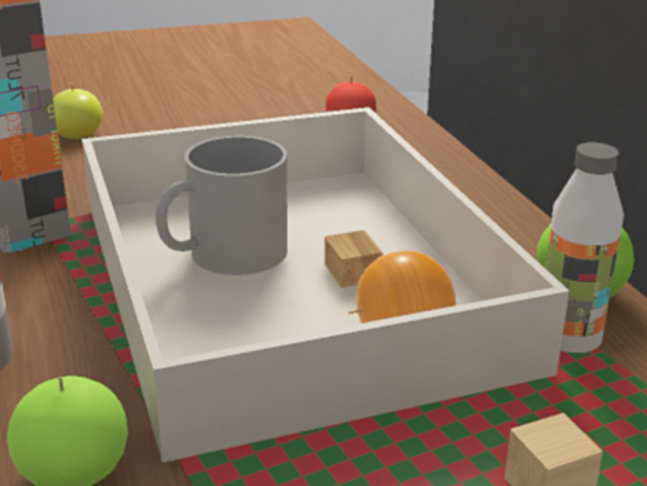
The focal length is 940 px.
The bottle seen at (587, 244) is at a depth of 0.695 metres.
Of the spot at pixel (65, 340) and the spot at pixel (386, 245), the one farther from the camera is the spot at pixel (386, 245).
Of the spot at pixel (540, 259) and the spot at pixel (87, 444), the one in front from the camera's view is the spot at pixel (87, 444).
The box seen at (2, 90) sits 0.814 metres from the camera.
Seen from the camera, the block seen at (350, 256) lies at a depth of 0.811 metres.
